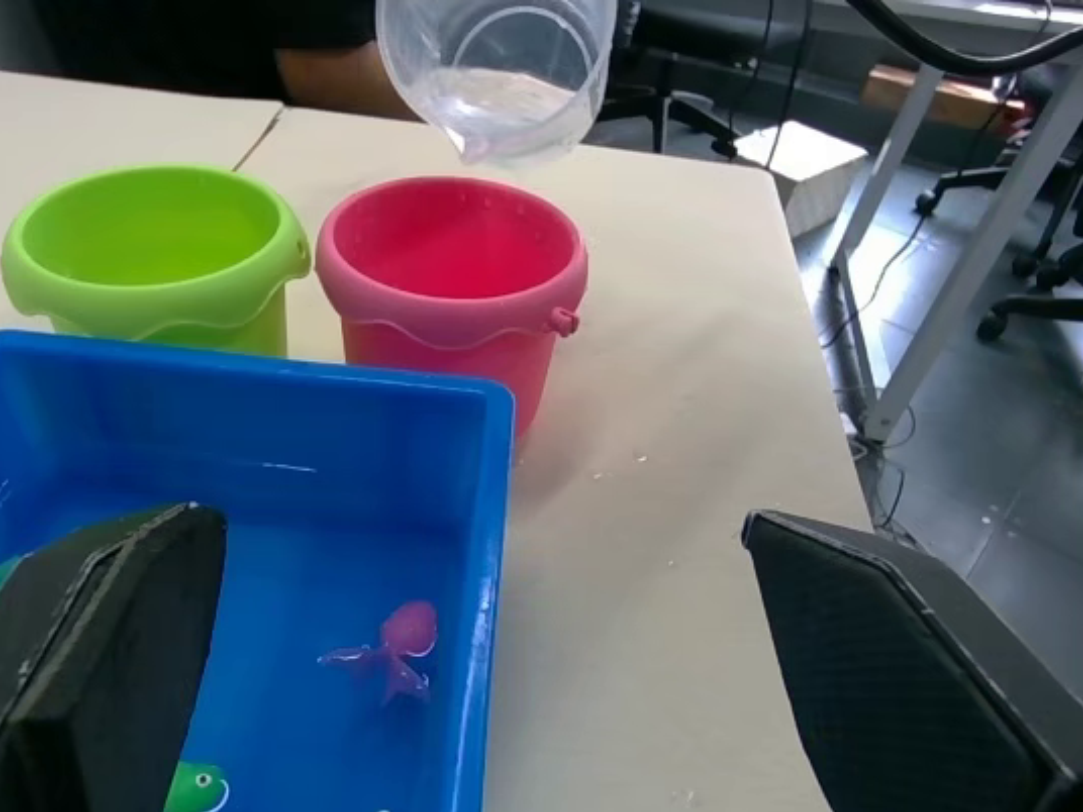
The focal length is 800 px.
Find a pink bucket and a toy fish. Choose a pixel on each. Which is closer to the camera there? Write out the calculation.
Pink bucket: pixel (451, 273), depth ≈ 37.9 cm
Toy fish: pixel (411, 631), depth ≈ 27.3 cm
Compare the depths: 27.3 < 37.9
Answer: toy fish
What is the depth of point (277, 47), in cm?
89.0
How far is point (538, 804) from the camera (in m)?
0.25
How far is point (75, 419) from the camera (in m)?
0.30
